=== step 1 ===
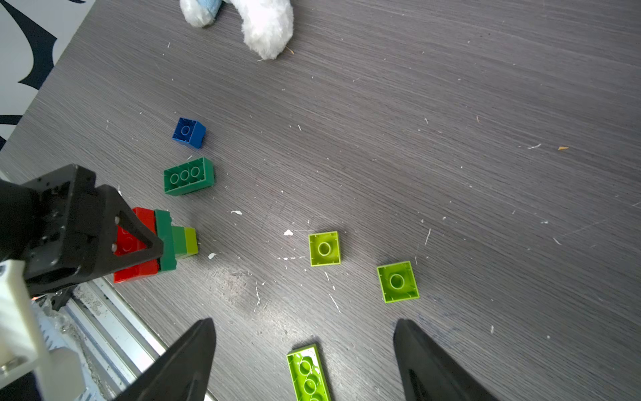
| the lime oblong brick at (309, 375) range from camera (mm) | 231 |
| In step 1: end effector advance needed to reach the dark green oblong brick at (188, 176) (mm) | 215 |
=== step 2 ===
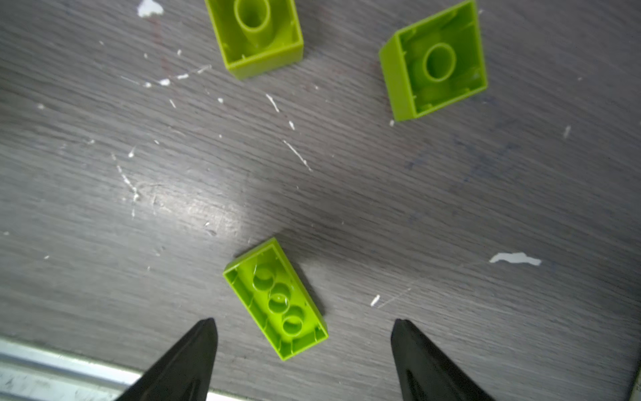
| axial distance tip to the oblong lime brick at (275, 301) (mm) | 30 |
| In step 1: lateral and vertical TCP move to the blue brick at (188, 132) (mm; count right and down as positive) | -169, -29 |
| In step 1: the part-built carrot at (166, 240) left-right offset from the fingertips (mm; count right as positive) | -156 |
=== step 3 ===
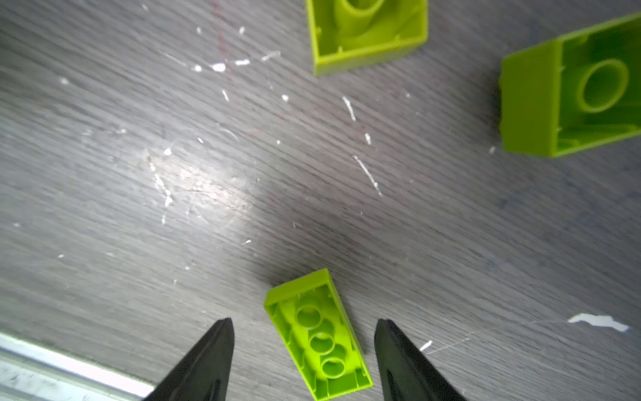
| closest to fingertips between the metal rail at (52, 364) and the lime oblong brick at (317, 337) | lime oblong brick |
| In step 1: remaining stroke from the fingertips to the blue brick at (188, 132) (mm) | 253 |
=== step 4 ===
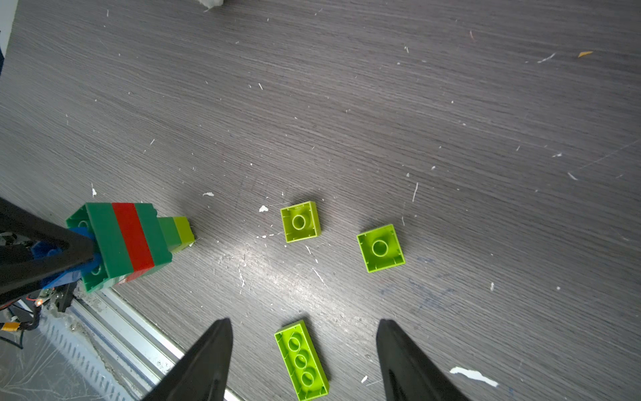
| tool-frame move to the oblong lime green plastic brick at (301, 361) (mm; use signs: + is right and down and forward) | -8, 145, 72 |
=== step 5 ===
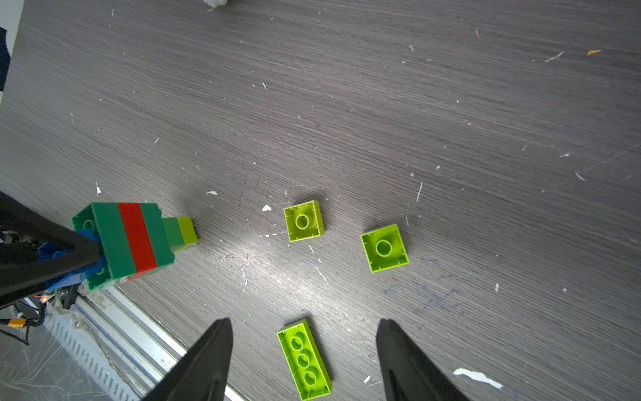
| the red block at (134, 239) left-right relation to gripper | left |
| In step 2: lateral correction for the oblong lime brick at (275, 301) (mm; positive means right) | -20 |
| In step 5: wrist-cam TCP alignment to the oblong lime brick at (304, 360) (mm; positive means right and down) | -6, 145 |
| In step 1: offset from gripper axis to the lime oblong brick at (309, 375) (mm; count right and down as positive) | -1, 163 |
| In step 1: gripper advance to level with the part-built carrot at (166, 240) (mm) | 137 |
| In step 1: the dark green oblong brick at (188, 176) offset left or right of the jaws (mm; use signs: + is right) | -161 |
